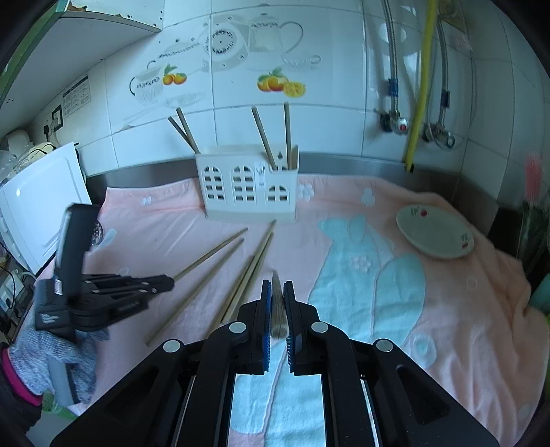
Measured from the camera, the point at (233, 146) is 0.409 m away.
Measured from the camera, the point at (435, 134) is 0.338 m away.
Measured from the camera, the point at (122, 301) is 0.136 m away.
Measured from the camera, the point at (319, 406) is 0.153 m away.
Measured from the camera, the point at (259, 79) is 0.353 m away.
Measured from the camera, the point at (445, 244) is 0.323 m away.
